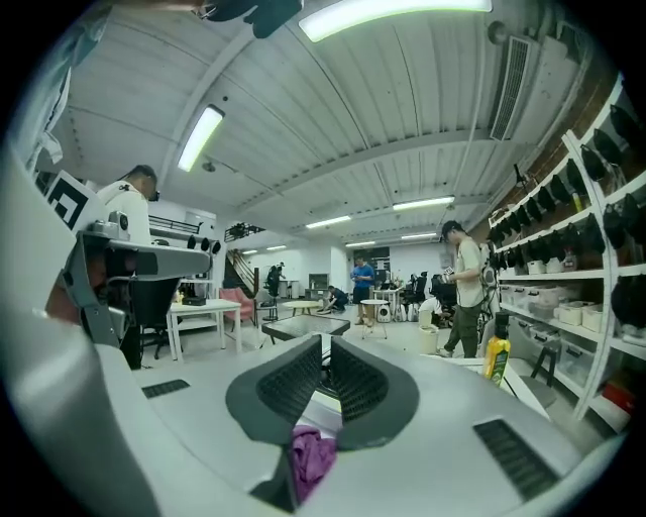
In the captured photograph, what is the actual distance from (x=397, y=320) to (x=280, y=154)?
14.142ft

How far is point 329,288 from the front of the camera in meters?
4.827

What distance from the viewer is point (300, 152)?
2034mm

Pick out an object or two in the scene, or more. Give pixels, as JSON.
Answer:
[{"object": "cloth", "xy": [313, 454]}]

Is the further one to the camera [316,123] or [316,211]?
[316,211]

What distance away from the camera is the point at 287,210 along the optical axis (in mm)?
4009

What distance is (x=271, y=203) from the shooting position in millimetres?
3564

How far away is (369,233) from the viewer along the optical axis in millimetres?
5576

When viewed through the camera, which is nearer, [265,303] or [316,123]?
[316,123]

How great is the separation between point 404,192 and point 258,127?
302.8 centimetres

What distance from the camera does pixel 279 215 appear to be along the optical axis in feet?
14.154

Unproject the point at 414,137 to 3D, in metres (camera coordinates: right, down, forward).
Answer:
(1.191, -1.701, 1.566)

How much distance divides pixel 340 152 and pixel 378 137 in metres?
0.603

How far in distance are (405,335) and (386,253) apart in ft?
11.250

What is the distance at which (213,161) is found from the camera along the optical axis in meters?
1.913

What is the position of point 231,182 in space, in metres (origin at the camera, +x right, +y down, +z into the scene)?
(-1.921, -1.607, 2.560)

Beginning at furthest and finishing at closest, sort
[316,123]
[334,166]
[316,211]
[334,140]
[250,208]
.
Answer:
[316,211] > [250,208] > [334,166] > [334,140] > [316,123]

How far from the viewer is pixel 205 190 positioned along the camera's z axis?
265.8 centimetres
